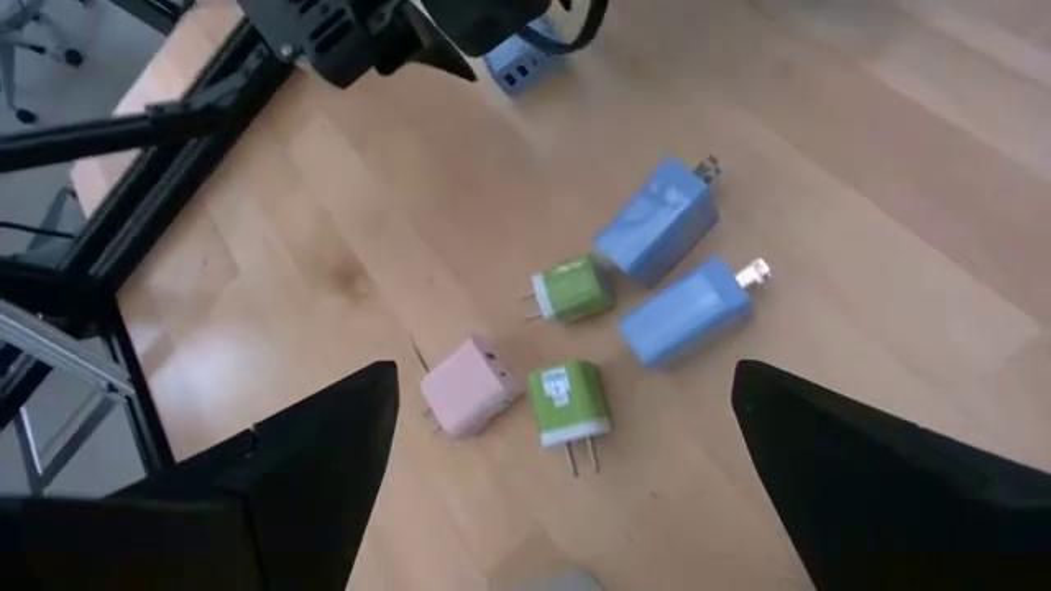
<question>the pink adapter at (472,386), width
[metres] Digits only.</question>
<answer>0.048</answer>
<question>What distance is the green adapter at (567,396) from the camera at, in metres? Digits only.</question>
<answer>0.266</answer>
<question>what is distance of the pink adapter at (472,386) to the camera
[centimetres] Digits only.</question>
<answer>29.7</answer>
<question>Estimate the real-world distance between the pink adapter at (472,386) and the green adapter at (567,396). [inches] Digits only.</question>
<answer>2.3</answer>
